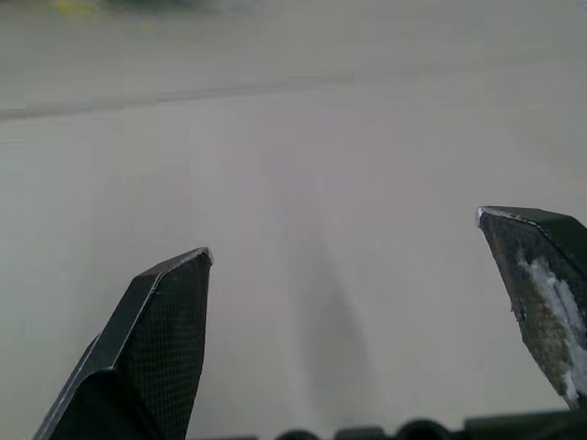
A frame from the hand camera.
Find the distance between pixel (194, 287) and the camera. I need it in cm. Round it.
9 centimeters
Find the distance between pixel (129, 304) and the camera. I need it in cm. Round it.
7 centimeters
Checking: how far is pixel (324, 281) from my camera right now in cm? Round it.
17 centimeters
Roughly how far is pixel (182, 374) from pixel (324, 281) in the actual scene in cm? Round it.
10 centimeters
What is the direct line distance between pixel (527, 307) and pixel (129, 304) in cm? Round it.
8 centimeters
Pixel (560, 295) and pixel (128, 412): distance in cm? Round it.
7 centimeters
Which of pixel (128, 412) and pixel (527, 307) is the camera farther from?
Pixel (527, 307)
